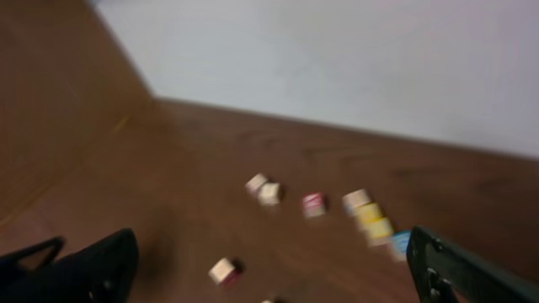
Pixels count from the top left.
Question: Along the approach direction, how far is the block located at [313, 200] past the fingertips, in m?
Answer: 0.347 m.

Question: Quick one: lateral offset from the jaws to the block located at [313, 200], in m?
Answer: Approximately 0.083 m to the right.

